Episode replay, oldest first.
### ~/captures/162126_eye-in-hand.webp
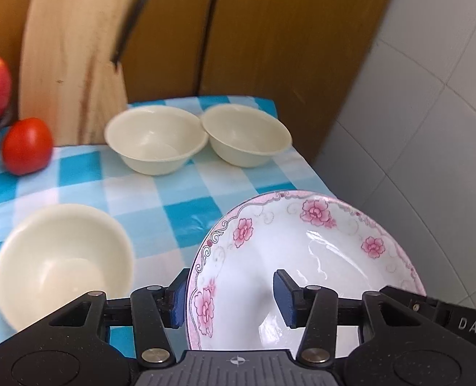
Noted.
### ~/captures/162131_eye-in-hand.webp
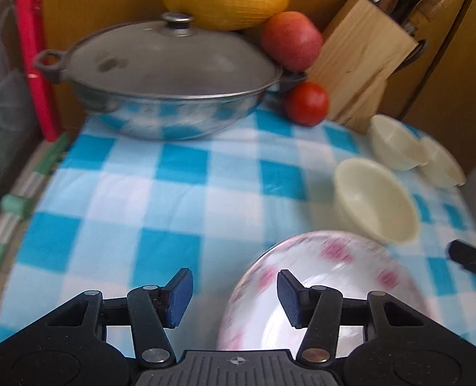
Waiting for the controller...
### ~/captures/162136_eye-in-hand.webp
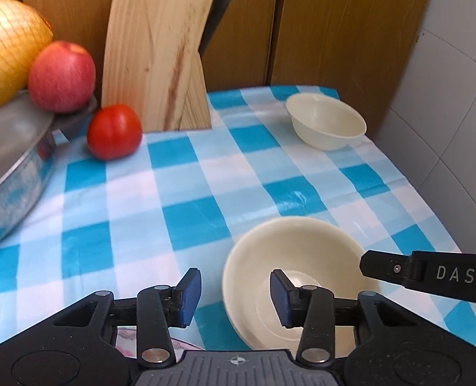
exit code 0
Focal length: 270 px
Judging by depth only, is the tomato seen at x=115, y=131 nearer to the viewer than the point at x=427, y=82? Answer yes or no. Yes.
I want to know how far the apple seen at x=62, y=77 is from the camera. 0.21 m.
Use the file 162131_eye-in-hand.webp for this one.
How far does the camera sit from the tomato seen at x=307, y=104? 0.36 m.
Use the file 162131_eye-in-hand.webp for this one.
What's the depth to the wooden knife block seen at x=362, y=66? 0.35 m.
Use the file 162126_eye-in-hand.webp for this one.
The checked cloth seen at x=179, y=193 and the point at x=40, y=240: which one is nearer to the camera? The point at x=40, y=240.
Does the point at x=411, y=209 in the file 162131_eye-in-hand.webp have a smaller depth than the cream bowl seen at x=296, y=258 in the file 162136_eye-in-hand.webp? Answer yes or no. No.
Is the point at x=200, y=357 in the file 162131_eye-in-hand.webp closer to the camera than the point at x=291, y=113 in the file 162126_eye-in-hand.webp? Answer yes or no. Yes.
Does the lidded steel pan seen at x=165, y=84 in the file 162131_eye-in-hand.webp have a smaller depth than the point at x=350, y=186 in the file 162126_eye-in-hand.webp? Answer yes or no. Yes.
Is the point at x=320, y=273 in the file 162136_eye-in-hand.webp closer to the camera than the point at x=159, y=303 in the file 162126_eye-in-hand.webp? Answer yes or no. No.
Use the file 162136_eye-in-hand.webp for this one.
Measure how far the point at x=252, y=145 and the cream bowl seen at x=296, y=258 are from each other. 0.19 m.
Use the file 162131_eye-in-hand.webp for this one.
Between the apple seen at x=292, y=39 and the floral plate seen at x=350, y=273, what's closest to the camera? The floral plate.
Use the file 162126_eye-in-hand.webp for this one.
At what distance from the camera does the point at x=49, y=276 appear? 0.19 m.
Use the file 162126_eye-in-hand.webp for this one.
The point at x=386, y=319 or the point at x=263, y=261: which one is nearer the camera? The point at x=386, y=319.
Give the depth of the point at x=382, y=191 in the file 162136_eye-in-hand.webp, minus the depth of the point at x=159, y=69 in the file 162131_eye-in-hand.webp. 0.08 m.
